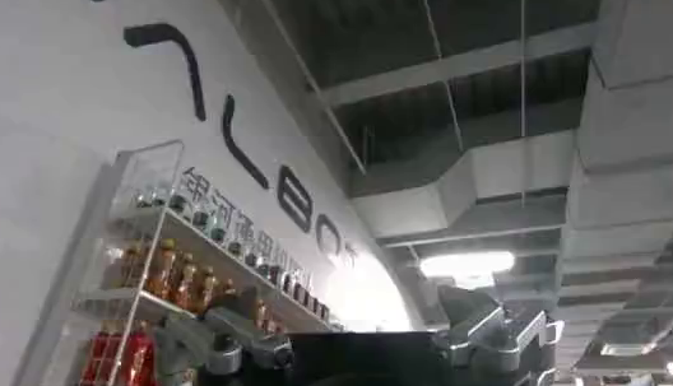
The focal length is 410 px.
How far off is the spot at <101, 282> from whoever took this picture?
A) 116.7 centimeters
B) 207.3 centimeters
A) 116.7 centimeters
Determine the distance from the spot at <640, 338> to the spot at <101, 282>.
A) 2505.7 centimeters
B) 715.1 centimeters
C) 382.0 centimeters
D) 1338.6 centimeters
B) 715.1 centimeters
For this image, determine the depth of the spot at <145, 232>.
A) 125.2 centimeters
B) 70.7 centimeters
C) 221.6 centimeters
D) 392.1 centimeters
A) 125.2 centimeters
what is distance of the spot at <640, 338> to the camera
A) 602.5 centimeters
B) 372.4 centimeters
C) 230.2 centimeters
A) 602.5 centimeters
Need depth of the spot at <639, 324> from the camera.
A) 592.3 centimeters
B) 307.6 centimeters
A) 592.3 centimeters
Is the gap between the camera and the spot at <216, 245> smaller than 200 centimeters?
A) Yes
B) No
A) Yes
